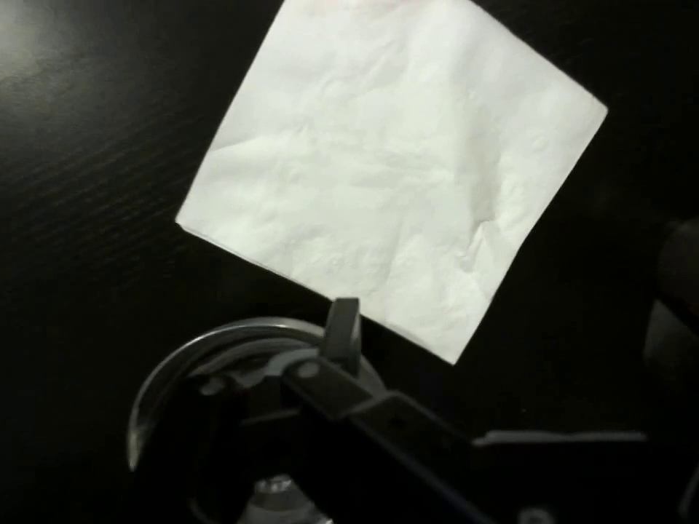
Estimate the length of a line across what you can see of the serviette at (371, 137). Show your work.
Physical span ≈ 16.7 cm
Opposite edges: (246, 74), (537, 221)
Span in pixels = √((537 − 246)² + (221 − 74)²) = 326 px
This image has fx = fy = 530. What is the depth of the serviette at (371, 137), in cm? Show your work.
Depth = focal length × physical span ÷ span in pixels = 530 × 16.7 ÷ 326 = 27.2 cm
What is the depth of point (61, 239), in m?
0.272
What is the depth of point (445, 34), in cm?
26.3
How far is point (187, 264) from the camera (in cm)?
28.0
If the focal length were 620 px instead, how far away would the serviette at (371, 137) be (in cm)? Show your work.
Depth = focal length × physical span ÷ span in pixels = 620 × 16.7 ÷ 326 = 31.8 cm
